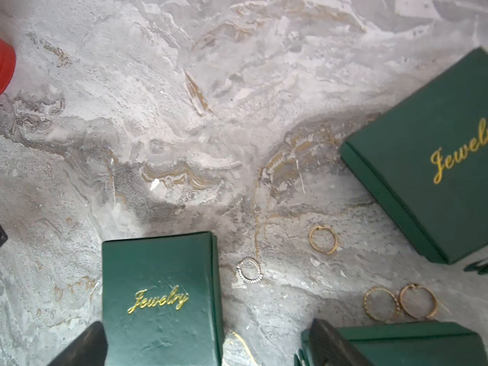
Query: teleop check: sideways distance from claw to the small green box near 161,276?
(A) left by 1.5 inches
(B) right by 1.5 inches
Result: A
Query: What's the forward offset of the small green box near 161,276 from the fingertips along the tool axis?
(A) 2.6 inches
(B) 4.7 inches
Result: A
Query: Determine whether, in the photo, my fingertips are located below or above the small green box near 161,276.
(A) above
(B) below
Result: B
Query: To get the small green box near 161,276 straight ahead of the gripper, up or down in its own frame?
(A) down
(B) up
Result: A
